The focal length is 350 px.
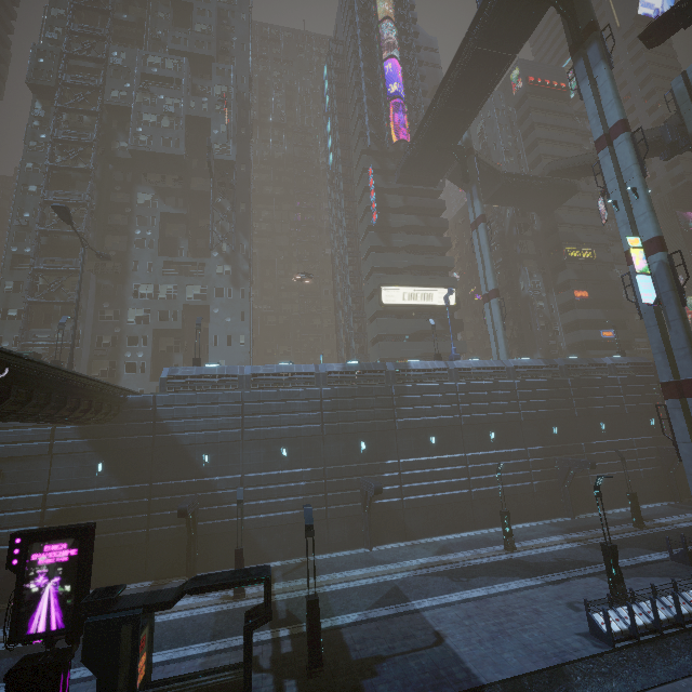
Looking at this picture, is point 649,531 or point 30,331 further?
point 30,331

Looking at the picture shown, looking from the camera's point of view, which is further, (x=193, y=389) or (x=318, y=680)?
(x=193, y=389)

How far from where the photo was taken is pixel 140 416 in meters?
24.2

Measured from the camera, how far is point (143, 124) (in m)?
41.8

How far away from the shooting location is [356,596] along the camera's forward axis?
18.4m

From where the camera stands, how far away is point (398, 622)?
15.7 meters

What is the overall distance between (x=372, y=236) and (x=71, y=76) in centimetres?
4080

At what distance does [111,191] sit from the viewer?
41.9 m

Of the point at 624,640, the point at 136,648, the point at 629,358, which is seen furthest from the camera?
the point at 629,358

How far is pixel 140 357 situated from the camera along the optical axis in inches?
1505

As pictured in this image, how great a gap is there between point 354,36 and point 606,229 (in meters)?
51.1

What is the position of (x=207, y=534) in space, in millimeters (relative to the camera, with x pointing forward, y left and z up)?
(23469, 9424, -12798)

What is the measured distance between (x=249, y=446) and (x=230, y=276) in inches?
966

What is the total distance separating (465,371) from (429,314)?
16283mm

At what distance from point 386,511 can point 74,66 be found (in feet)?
213

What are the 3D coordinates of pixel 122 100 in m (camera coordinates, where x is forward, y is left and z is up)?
(41.78, 26.96, 29.70)

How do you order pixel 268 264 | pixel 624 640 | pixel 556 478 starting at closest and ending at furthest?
pixel 624 640, pixel 556 478, pixel 268 264

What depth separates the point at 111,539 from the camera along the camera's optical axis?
22.2 meters

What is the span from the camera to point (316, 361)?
68.1 metres

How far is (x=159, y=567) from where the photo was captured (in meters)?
22.6

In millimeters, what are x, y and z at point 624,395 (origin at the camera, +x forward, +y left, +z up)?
(34562, -27812, -4914)

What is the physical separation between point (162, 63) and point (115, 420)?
46891 mm

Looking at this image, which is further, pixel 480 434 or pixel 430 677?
pixel 480 434
